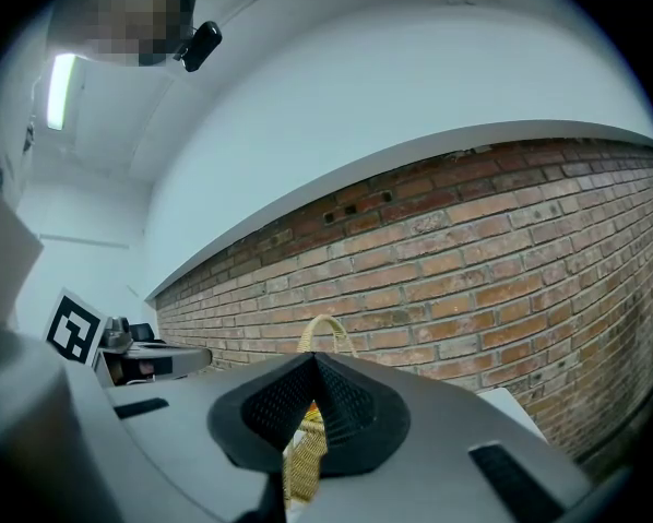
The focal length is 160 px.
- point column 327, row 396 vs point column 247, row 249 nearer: Point column 327, row 396.
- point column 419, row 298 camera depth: 0.413 m.
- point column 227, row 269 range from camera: 0.749 m.
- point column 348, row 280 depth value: 0.500 m.
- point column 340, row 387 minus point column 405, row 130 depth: -0.261 m.
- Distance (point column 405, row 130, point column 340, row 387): 0.505 m.
